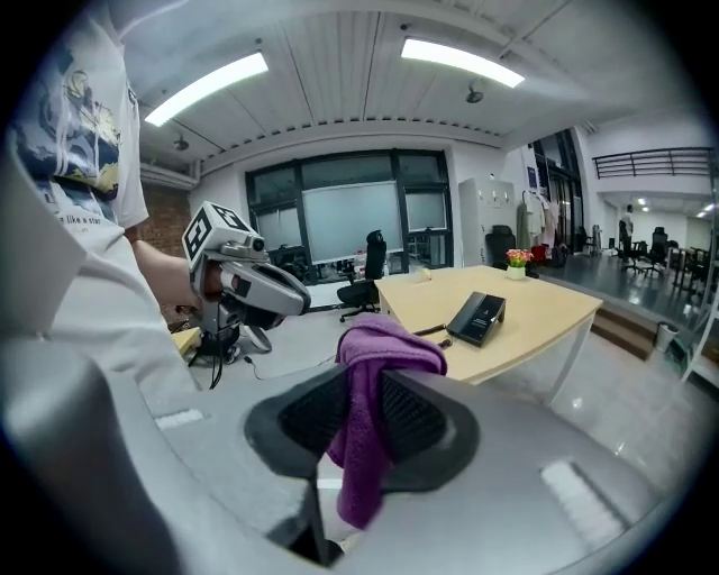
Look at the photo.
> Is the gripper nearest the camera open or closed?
Closed on a cloth
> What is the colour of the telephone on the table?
The telephone is black.
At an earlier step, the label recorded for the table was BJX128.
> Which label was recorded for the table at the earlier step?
BJX128
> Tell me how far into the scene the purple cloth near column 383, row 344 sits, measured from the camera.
0.10 m
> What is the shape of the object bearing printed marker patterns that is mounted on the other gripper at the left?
A cube
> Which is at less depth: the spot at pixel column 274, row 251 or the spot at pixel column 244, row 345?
the spot at pixel column 244, row 345
